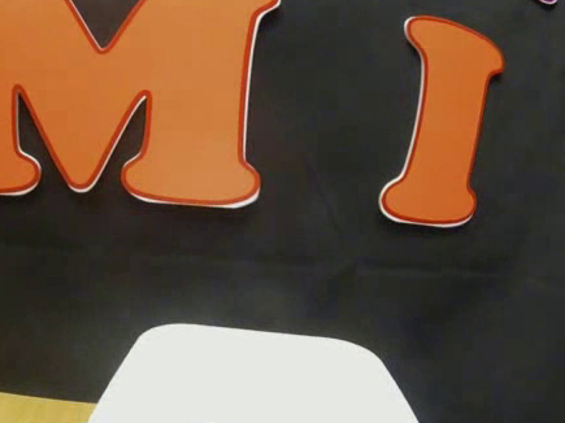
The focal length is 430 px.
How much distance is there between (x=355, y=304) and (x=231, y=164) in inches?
10.92

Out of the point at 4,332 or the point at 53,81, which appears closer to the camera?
the point at 53,81

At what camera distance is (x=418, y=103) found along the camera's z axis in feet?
1.509

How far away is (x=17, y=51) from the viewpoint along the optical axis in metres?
0.311

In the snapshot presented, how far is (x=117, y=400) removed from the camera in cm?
20.2

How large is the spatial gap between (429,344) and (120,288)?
492 mm

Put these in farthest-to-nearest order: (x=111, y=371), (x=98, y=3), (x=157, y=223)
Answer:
(x=111, y=371)
(x=157, y=223)
(x=98, y=3)

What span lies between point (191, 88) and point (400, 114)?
23.7 centimetres

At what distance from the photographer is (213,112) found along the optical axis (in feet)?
1.306

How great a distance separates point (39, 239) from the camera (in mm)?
401

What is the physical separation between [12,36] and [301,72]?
0.948 feet

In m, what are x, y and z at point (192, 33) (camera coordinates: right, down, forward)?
(-0.071, -0.197, 0.362)

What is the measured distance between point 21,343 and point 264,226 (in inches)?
14.79

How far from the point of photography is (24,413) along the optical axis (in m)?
0.458

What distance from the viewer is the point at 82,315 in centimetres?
45.7

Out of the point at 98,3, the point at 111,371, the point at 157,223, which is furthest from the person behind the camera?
the point at 111,371

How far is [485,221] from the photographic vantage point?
553 mm

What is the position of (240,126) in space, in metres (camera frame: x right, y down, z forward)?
(-0.038, -0.097, 0.412)

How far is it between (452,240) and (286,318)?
264 mm

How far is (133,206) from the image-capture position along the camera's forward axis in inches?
16.37

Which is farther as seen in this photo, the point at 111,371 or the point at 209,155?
the point at 111,371

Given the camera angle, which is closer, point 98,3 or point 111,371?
point 98,3

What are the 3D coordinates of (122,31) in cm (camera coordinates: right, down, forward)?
(-13.4, -19.9, 34.1)
